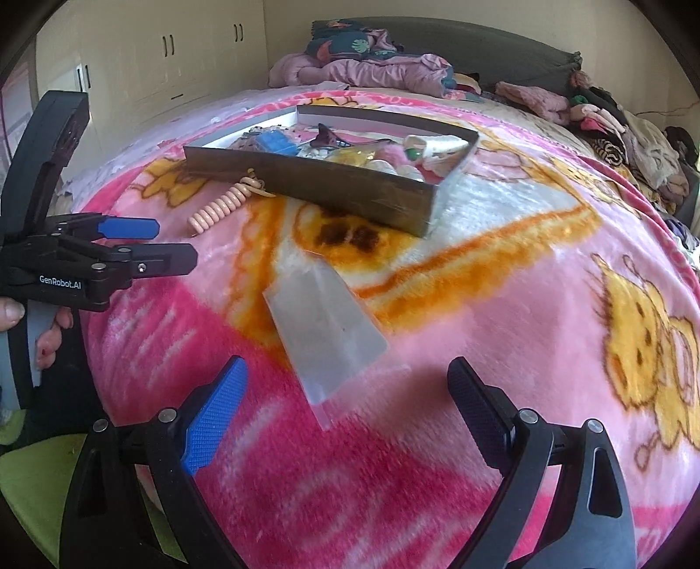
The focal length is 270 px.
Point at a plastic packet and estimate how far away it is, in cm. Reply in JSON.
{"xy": [339, 352], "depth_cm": 10.6}
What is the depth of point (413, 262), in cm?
16.2
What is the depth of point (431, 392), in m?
0.11
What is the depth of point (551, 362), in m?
0.11
